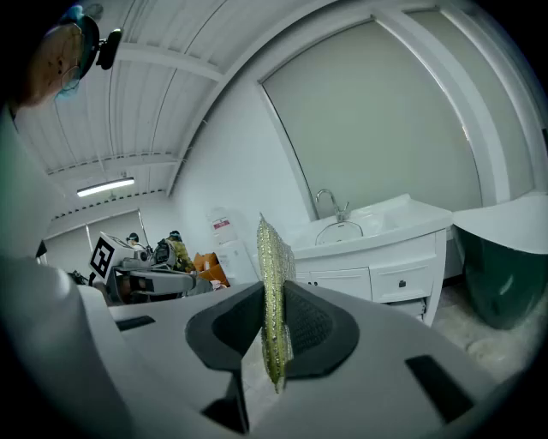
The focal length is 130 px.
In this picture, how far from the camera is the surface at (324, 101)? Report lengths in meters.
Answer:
0.897
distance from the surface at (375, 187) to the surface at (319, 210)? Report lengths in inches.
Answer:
20.6
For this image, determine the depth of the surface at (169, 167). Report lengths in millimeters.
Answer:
2610
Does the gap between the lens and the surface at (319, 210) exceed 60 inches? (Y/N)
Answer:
N
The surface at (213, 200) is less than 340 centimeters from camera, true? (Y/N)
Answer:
Y
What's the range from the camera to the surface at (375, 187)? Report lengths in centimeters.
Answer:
87.3
